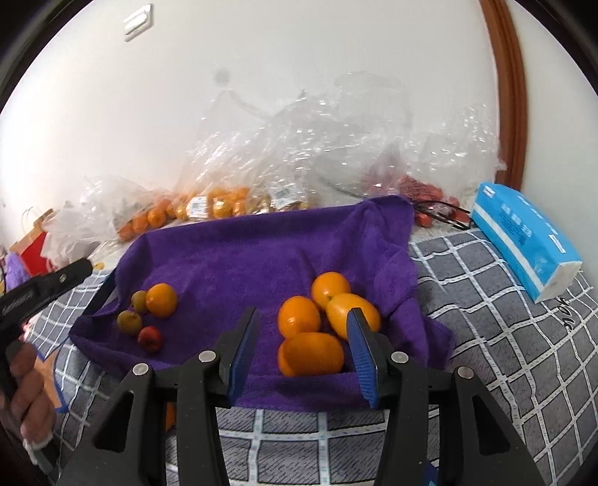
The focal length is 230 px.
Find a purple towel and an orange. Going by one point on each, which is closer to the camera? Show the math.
Purple towel: at (223, 267), depth ≈ 25.6 cm
Orange: at (298, 314), depth ≈ 15.9 cm
Depths: 15.9 < 25.6
Answer: orange
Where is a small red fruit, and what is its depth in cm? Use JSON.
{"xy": [150, 340], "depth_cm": 15.8}
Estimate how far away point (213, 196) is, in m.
0.358
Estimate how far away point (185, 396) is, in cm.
5.5
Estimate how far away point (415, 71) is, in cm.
29.0
